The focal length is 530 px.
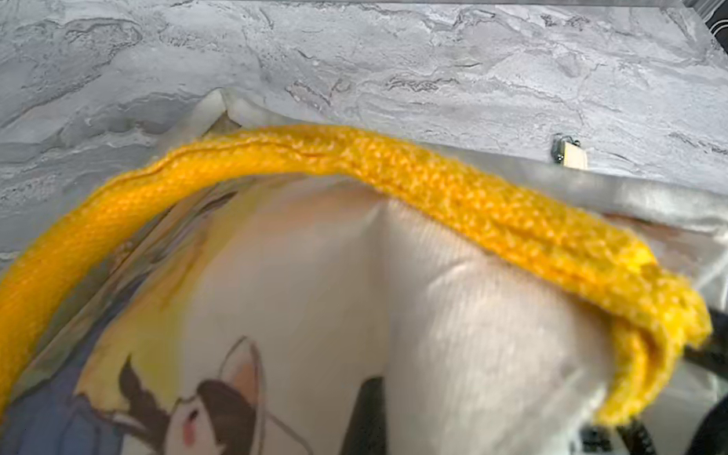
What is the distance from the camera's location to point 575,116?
1.646 ft

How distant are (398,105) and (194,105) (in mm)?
166

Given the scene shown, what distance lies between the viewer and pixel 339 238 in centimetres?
12.3

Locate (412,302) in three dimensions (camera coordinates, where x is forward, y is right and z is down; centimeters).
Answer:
(9.6, 0.9, 1.1)

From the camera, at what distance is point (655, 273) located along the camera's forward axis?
0.274 ft

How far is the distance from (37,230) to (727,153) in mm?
629

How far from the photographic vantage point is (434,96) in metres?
0.47

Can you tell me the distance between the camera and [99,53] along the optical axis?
15.68 inches

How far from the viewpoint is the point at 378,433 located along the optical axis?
0.09 meters

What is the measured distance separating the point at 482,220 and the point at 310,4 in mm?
430

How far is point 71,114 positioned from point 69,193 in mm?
58

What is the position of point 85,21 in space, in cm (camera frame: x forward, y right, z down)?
(40.7, -21.7, -15.2)

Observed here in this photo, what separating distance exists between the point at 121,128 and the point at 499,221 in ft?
1.15

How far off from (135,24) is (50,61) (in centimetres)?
6.6

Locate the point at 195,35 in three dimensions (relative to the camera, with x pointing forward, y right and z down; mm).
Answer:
(427, -139, -150)

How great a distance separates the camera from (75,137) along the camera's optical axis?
370 millimetres

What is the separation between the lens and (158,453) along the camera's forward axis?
13.3cm

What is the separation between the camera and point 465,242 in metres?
0.10
